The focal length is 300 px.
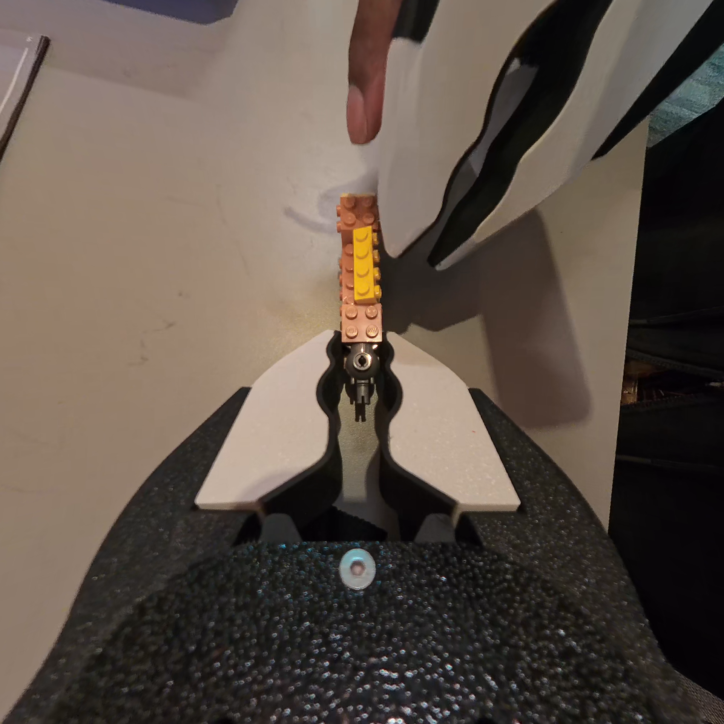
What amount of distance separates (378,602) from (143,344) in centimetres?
14.8

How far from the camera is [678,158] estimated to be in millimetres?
197

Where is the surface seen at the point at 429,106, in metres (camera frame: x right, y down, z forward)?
(0.017, -0.063, 0.075)

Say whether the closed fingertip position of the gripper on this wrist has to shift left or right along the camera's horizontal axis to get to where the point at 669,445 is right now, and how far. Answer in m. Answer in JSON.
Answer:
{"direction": "right", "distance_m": 0.170}

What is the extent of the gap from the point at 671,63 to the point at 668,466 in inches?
7.22

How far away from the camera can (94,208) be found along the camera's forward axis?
0.154 metres

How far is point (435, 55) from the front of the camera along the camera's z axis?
6.8cm

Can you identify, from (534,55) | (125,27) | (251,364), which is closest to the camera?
(534,55)

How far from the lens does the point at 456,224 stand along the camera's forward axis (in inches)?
4.29

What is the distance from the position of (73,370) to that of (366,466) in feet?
0.452

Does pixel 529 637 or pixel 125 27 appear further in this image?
pixel 125 27

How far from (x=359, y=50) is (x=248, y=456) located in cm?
11.5

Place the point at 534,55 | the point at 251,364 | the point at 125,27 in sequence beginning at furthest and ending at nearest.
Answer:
1. the point at 125,27
2. the point at 251,364
3. the point at 534,55

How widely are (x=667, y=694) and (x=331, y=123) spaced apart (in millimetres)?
242

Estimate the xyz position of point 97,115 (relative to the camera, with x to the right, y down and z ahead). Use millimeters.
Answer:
(-146, -136, 168)

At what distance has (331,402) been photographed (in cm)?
10.6

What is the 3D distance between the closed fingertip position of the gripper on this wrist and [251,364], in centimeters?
5.3

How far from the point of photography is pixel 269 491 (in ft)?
0.210

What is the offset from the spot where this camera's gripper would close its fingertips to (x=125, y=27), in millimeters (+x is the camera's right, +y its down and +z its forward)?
(-143, -191, 42)

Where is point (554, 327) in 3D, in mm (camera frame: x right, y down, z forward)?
(104, -19, 164)

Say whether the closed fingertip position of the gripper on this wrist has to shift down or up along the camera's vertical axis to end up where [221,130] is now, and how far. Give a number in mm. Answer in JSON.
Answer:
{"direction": "up", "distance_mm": 121}

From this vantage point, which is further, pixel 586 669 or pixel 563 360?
pixel 563 360

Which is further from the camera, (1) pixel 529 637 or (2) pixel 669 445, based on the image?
(2) pixel 669 445

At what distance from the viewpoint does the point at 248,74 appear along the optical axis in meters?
0.185

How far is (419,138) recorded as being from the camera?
8.0cm

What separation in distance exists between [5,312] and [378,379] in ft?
0.568

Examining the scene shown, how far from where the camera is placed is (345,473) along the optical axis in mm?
136
